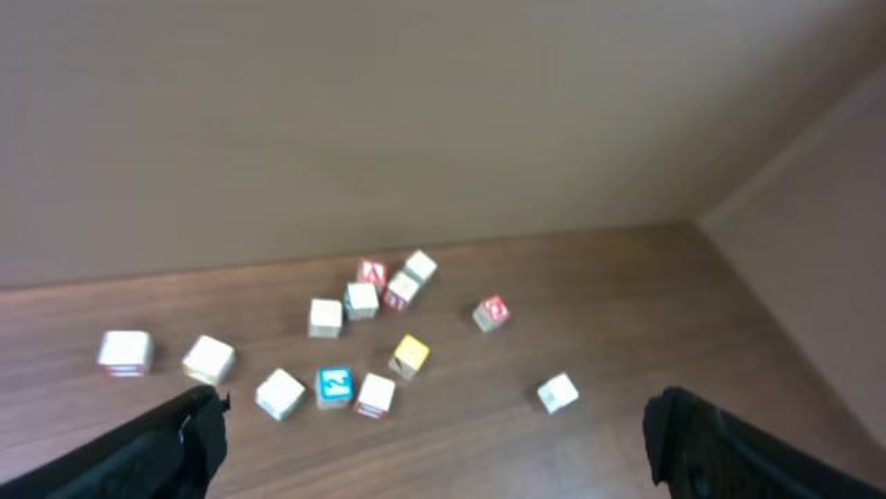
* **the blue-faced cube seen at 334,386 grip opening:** 3.4 centimetres
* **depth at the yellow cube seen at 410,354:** 48.1 centimetres
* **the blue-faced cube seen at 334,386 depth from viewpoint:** 43.3 centimetres
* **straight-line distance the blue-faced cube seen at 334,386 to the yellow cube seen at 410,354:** 8.7 centimetres
